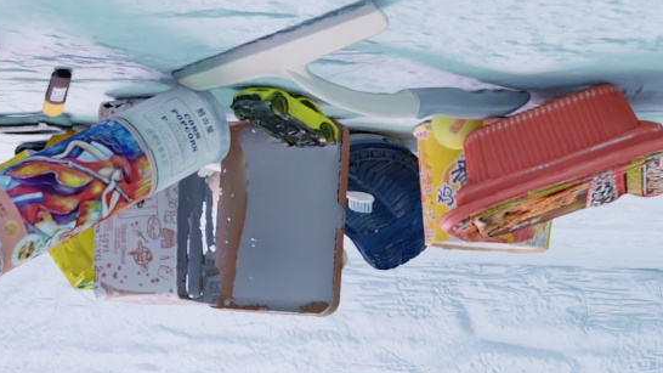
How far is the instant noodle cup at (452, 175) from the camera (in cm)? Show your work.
Edges: (422, 223), (552, 223)
Actual size ≈ 11.7 cm
Size in the image = 552 − 422 = 130 px
Focal length ≈ 1110 px
Distance from the camera = focal length × actual size / size in the image = 1110 × 11.7 / 130 = 99.9 cm
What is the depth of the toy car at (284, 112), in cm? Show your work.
Edges: (239, 90), (335, 142)
Actual size ≈ 9.0 cm
Size in the image = √((335 − 239)² + (142 − 90)²) = 109 px
Distance from the camera = focal length × actual size / size in the image = 1110 × 9.0 / 109 = 91.7 cm
